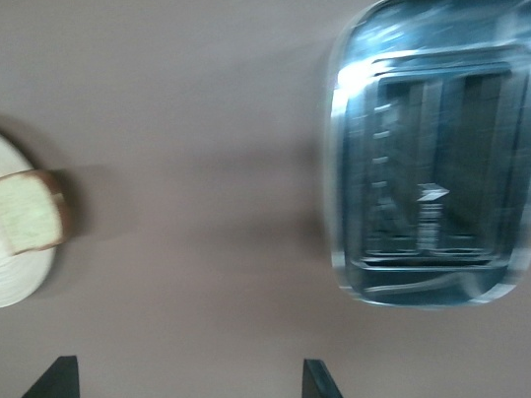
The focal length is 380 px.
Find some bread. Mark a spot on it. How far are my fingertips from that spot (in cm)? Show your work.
Where the fingertips would meet: pixel (194, 367), depth ≈ 16.4 cm
Bread: pixel (27, 202), depth ≈ 55.1 cm
Forward = object depth - fingertip depth = 55.1 - 16.4 = 38.7 cm
Right of the fingertips ≈ -26.8 cm
Down from the fingertips ≈ -9.8 cm
Distance = √(forward² + right² + down²) = √(38.7² + (-26.8)² + (-9.8)²) = 48.1 cm
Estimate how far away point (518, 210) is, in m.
0.30
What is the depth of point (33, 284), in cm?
59.9
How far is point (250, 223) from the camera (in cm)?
52.7
